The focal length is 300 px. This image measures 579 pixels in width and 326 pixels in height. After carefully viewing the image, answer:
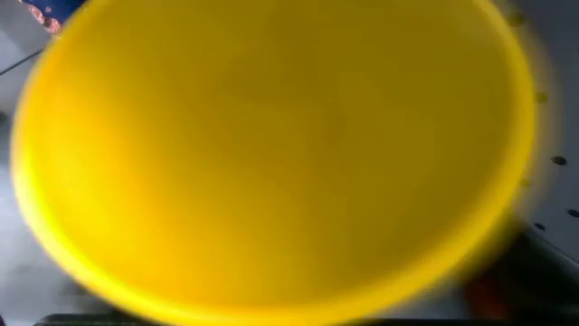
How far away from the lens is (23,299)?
22.7 centimetres

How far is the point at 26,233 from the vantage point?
0.253 metres

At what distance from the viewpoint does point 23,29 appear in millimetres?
396

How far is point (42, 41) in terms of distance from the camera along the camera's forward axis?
38.2cm

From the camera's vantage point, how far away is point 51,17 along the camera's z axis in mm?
295

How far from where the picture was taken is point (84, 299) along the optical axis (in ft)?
0.737

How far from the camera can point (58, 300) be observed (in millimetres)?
226

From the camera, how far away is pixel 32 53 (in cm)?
37.1

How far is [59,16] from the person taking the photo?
0.295 metres
